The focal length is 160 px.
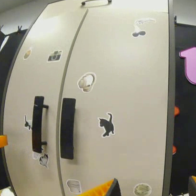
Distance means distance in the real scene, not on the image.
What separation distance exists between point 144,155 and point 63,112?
8.94 inches

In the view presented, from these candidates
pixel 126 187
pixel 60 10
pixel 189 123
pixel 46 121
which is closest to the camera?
pixel 126 187

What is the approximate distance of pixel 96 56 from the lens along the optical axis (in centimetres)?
41.7

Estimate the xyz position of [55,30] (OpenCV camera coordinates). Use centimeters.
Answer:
(-17.9, -27.3, 50.1)

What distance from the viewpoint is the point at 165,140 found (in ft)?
1.058

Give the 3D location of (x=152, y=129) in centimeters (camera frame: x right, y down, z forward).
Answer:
(12.6, 8.6, 33.4)

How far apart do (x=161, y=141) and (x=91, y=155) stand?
6.89 inches

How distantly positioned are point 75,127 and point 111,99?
121mm

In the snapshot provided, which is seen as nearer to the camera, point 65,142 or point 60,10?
point 65,142

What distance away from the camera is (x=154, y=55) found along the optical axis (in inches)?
14.88

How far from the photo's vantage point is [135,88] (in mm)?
366

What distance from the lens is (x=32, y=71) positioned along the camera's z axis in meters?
0.480

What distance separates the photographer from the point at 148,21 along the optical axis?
416mm

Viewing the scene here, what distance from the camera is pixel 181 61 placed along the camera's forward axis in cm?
83.1

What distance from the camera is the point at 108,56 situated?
0.407m

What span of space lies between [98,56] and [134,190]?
411 millimetres

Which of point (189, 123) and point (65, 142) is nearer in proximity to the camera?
point (65, 142)
